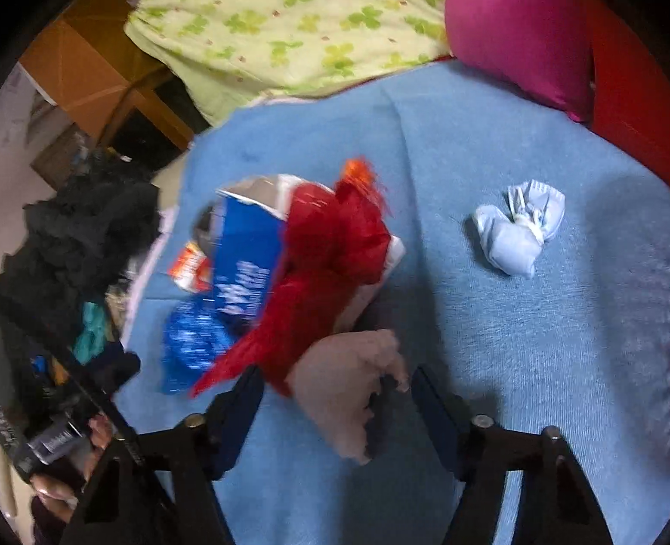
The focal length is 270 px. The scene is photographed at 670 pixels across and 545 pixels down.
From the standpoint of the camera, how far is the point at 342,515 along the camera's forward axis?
10.0cm

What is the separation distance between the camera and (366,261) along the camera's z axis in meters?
0.127

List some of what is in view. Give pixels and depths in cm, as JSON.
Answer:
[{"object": "red bag", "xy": [332, 260], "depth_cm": 12.4}, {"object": "pinkish crumpled tissue", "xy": [345, 389], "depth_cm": 11.2}, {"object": "pale blue wad", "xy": [517, 230], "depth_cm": 10.9}]

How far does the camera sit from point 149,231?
57.6 centimetres

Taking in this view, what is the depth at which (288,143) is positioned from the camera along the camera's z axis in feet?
1.329

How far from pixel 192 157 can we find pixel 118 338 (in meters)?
0.464

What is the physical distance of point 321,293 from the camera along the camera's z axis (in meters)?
0.127

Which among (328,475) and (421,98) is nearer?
(328,475)

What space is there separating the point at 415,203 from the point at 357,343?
0.411 feet

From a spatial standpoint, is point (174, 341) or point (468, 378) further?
point (174, 341)

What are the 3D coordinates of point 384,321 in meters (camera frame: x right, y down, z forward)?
(0.030, 0.029, 0.154)

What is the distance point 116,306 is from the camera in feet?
1.468

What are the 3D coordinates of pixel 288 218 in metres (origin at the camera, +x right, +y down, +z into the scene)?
(-0.020, -0.024, 0.112)

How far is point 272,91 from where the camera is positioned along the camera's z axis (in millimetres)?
542

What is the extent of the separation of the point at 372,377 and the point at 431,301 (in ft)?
0.191

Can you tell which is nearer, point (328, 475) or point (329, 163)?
point (328, 475)

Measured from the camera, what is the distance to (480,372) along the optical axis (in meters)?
0.111

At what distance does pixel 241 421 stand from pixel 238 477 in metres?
0.115
